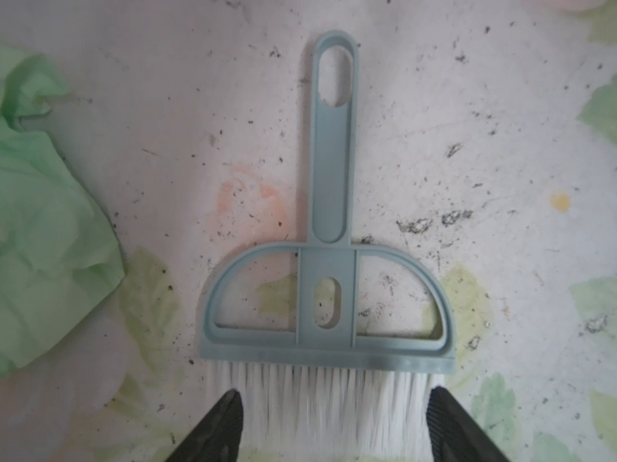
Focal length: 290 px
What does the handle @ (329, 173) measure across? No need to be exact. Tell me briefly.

About 19 millimeters, judging by the image.

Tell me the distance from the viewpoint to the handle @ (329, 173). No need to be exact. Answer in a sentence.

That's 122 millimeters.

